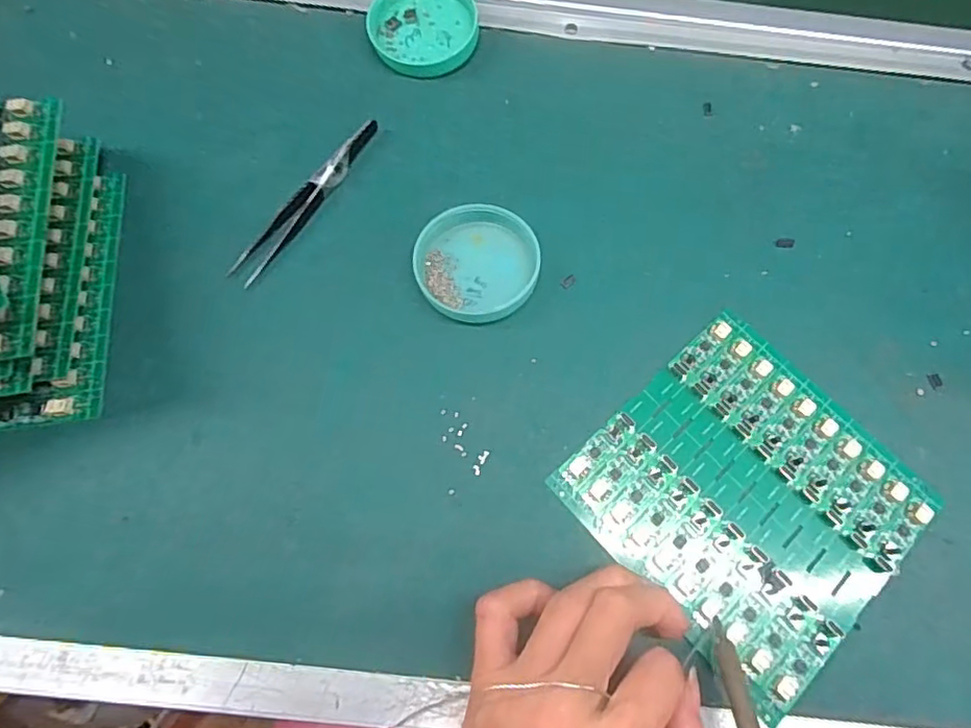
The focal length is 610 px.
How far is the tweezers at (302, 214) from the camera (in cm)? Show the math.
Edges: (370, 120), (236, 273)
Real span parallel to the image plane: about 11.3 cm
Span in the image = sqrt((370 - 236)^2 + (273 - 120)^2) = 203 px
Depth = focal length * real span / span in the image = 610 * 11.3 / 203 = 34.0 cm
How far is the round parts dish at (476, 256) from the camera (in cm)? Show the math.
Edges: (412, 264), (541, 264)
Real span parallel to the image plane: about 6.9 cm
Span in the image = 541 - 412 = 129 px
Depth = focal length * real span / span in the image = 610 * 6.9 / 129 = 32.6 cm
